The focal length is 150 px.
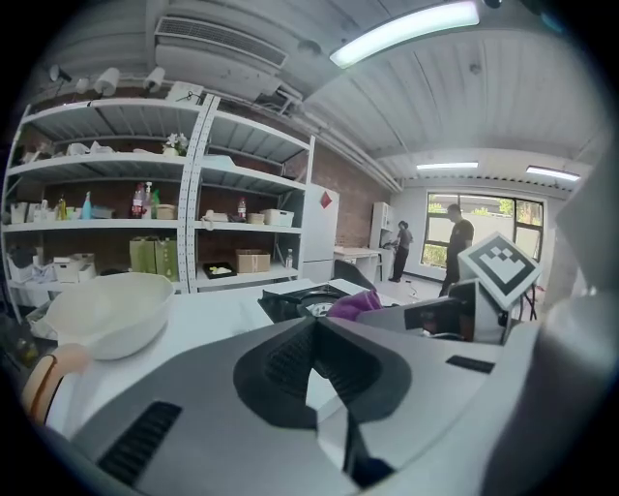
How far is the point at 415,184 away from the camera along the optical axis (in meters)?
3.625

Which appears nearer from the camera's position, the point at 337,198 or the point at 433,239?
the point at 337,198

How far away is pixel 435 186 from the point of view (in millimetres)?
3248

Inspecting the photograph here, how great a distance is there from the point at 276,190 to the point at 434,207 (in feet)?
14.662

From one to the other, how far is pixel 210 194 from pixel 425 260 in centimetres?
516.8

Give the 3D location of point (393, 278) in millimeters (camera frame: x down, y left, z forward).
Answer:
(748, -1967, 3241)

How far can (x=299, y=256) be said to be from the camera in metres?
1.439

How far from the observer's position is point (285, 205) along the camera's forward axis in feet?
5.613

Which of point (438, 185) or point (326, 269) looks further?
point (438, 185)

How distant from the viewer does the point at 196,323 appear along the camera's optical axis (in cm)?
27.6

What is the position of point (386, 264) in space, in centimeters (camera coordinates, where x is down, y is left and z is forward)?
(41.2, -177.5, 325.6)

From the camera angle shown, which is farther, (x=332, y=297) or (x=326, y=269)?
(x=326, y=269)

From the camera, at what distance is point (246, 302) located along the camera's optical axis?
283 millimetres

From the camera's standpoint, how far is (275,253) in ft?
6.196

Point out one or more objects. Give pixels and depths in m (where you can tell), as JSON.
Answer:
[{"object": "window", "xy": [434, 229]}, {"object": "cloth", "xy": [353, 304], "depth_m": 0.173}, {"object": "stove", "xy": [310, 300], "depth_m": 0.318}]

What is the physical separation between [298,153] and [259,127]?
1.884ft

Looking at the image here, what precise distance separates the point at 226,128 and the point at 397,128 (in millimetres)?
2551

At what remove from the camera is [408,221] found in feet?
12.822
